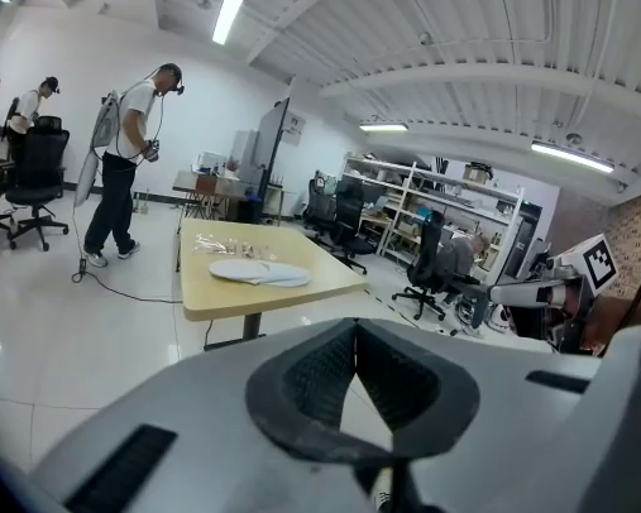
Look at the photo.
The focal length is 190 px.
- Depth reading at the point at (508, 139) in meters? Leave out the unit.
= 1.81
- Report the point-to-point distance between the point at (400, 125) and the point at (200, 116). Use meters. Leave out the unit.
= 3.44
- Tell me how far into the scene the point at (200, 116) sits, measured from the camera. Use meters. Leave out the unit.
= 2.43
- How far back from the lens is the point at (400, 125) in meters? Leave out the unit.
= 2.70
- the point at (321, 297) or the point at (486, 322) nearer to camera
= point at (321, 297)
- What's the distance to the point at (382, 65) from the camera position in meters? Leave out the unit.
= 1.74
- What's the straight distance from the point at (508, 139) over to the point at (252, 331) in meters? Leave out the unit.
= 4.12
